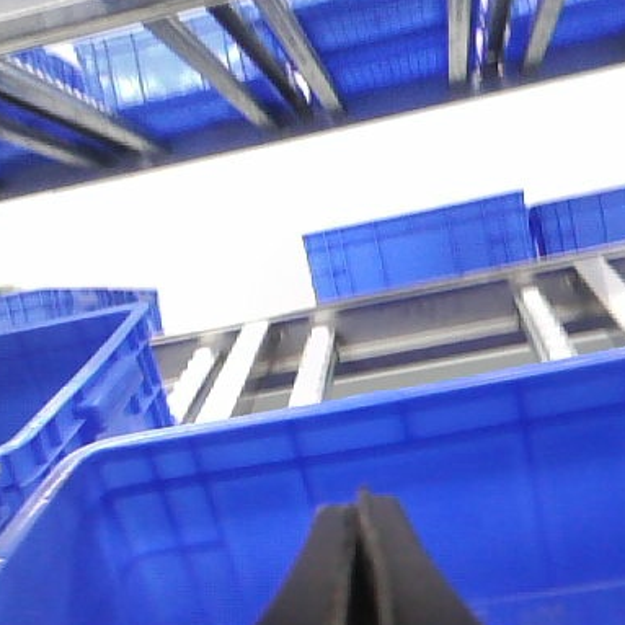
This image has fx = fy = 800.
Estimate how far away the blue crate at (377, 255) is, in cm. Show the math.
Actual span ≈ 41.8 cm
Edges: (311, 269), (525, 225)
Apparent span = √((525 − 311)² + (269 − 225)²) = 218 px
Depth = focal length × actual span ÷ apparent span = 800 × 41.8 ÷ 218 = 153.4 cm
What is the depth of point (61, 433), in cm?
60.3
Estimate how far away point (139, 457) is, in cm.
50.9
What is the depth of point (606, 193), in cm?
183.7
